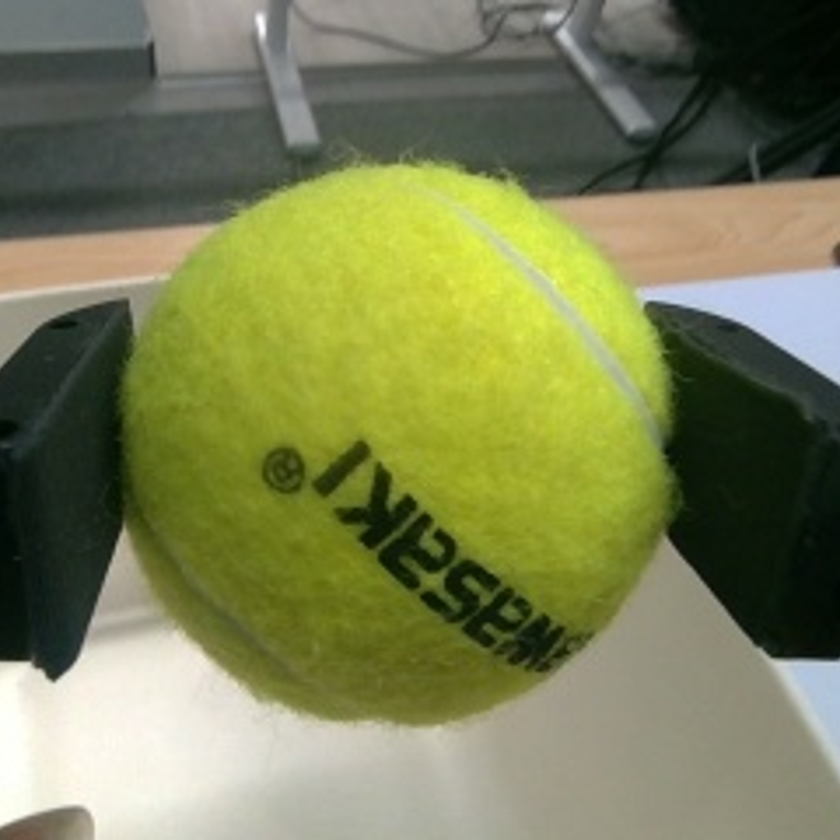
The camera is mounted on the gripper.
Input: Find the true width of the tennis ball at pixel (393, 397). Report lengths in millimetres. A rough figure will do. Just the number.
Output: 66
